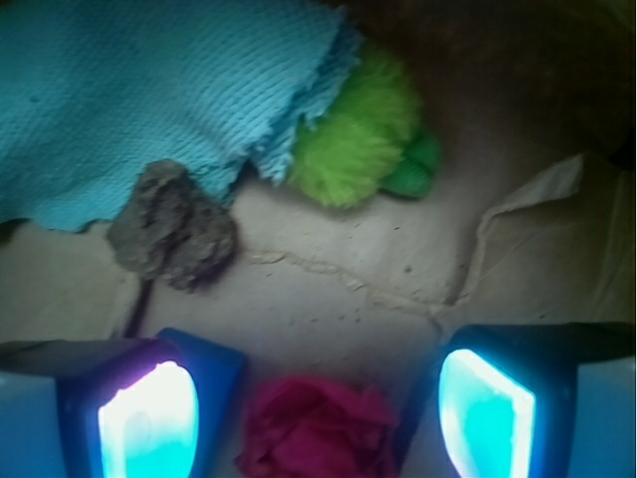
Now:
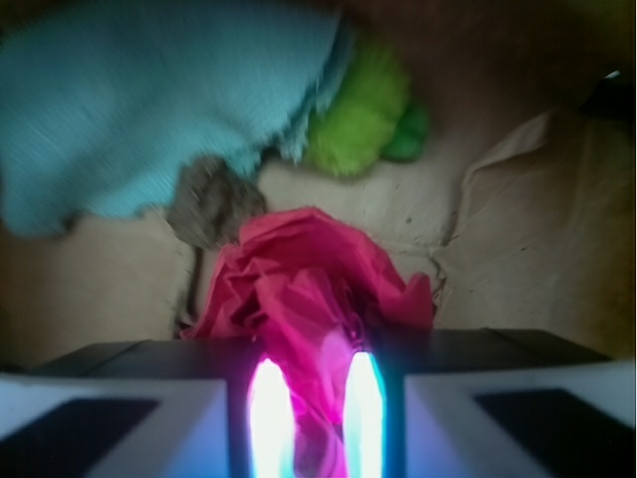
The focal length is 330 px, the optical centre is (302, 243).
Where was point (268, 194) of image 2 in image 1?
[242, 223]
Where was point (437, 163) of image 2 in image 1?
[445, 207]
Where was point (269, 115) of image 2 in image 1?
[246, 121]
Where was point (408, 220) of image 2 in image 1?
[407, 269]
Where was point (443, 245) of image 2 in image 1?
[448, 304]
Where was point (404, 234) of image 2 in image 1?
[401, 287]
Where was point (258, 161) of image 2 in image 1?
[233, 182]
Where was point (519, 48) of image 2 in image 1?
[546, 83]
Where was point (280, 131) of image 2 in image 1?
[259, 144]
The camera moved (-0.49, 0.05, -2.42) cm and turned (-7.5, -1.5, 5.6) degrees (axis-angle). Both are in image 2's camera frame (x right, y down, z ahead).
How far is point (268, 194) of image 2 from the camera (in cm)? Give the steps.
Same point in image 1: (242, 223)
Lens distortion: small
Without the rotation = (242, 223) rotated by (7.5, 1.5, -5.6) degrees = (246, 185)
Parallax in x = 246 - 268 = -22 px
Pixels from centre = 246 - 302 = -56 px
Depth = (focal length × move right - pixels from centre × move ahead) / parallax = (330 × (-0.49) - (-56) × (-2.42)) / (-22) = (-161.7 - 135.52) / (-22) = -297.22 / (-22) = 13.5 cm
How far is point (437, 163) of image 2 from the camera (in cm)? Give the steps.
Same point in image 1: (445, 207)
Lens distortion: small
Without the rotation = (445, 207) rotated by (7.5, 1.5, -5.6) degrees = (453, 147)
Parallax in x = 453 - 437 = 16 px
Pixels from centre = 453 - 302 = 151 px
Depth = (focal length × move right - pixels from centre × move ahead) / parallax = (330 × (-0.49) - 151 × (-2.42)) / 16 = (-161.7 - (-365.42)) / 16 = 203.72 / 16 = 12.7 cm
